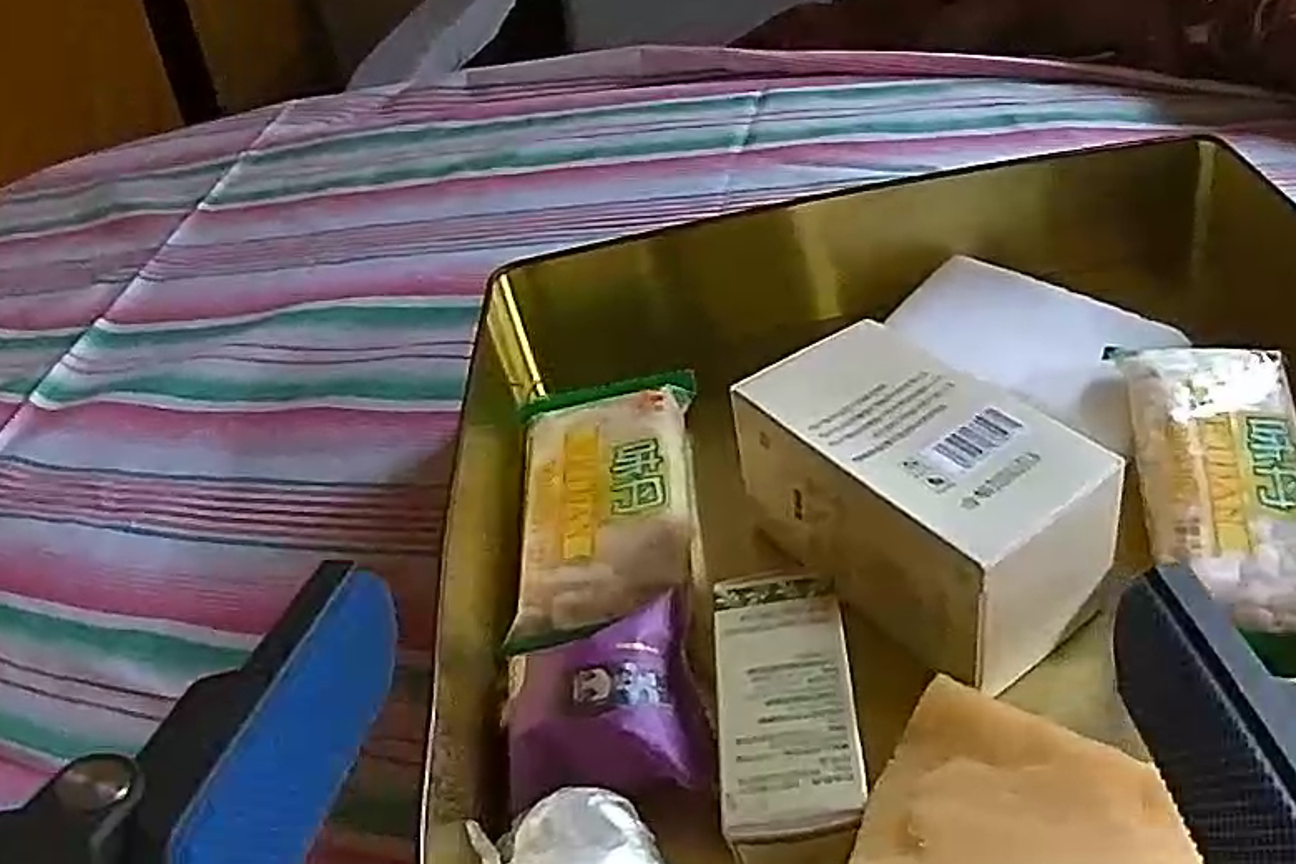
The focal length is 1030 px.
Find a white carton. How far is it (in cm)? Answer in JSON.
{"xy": [924, 489], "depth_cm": 23.8}
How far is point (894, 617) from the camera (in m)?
0.252
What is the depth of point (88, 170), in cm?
65.3
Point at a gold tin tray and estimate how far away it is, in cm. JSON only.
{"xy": [492, 456], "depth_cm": 30.3}
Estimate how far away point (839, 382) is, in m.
0.277
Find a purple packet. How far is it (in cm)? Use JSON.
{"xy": [600, 697], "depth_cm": 22.0}
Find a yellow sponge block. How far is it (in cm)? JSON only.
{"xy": [1007, 854], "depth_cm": 17.2}
